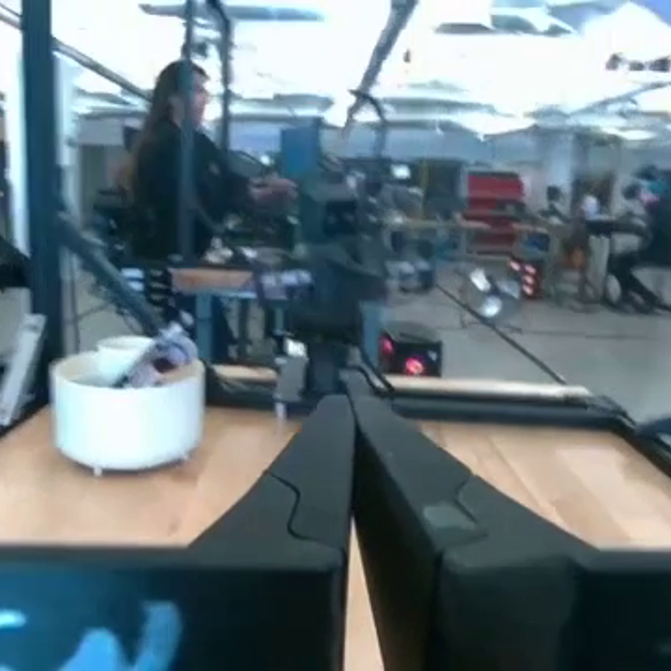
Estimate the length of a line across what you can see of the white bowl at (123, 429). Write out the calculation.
Real span ≈ 14.3 cm
Edge pixels: (53, 412), (204, 412)
Span in pixels = 204 - 53 = 151 px
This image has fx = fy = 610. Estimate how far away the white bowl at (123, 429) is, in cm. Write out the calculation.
Distance = focal length · real span / span in pixels = 610 · 14.3 / 151 = 57.8 cm
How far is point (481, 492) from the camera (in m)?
0.072
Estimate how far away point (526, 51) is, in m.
4.394
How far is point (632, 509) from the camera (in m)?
0.559
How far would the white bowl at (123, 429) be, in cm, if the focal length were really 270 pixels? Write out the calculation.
Distance = focal length · real span / span in pixels = 270 · 14.3 / 151 = 25.6 cm
